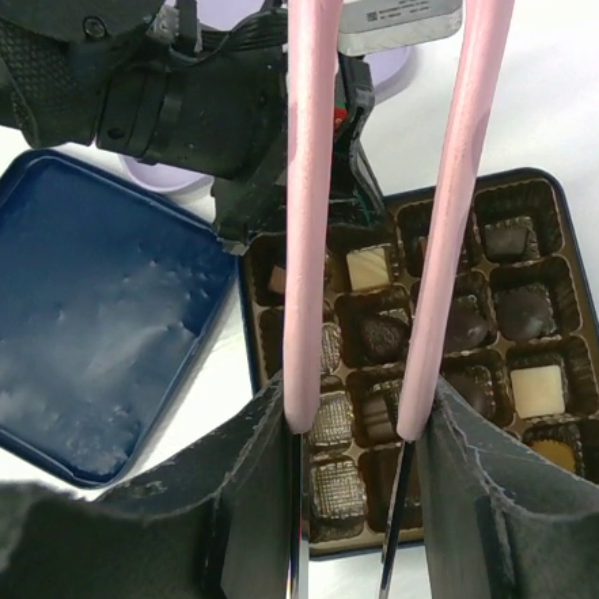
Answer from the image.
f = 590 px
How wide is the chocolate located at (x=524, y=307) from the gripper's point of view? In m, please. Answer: My estimate is 0.032 m.
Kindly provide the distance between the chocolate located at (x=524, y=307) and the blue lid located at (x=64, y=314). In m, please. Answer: Around 0.299 m.
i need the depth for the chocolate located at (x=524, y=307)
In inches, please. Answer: Estimated at 13.2 in.
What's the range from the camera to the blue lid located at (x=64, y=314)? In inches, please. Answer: About 15.5 in from the camera.
